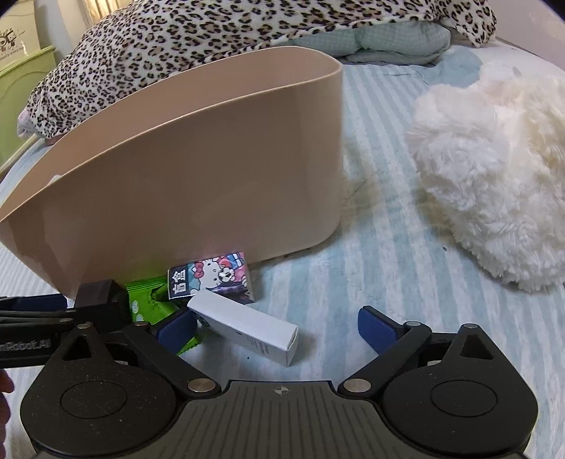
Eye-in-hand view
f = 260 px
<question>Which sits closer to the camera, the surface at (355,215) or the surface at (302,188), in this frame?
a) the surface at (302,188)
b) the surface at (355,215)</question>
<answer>a)</answer>
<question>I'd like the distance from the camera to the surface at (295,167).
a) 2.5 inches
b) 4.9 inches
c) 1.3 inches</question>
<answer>b)</answer>
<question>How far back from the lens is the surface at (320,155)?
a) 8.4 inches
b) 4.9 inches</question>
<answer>b)</answer>
